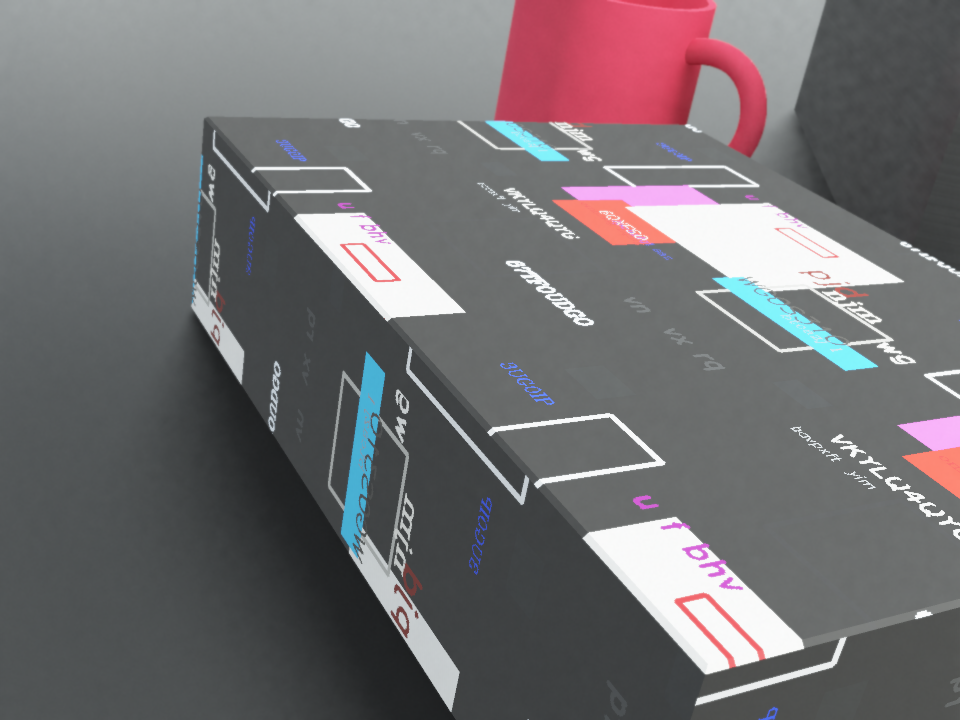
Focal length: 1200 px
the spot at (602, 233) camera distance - 28.5 cm
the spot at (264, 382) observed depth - 28.9 cm
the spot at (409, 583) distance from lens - 22.6 cm
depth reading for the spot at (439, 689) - 21.8 cm
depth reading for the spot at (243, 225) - 29.4 cm
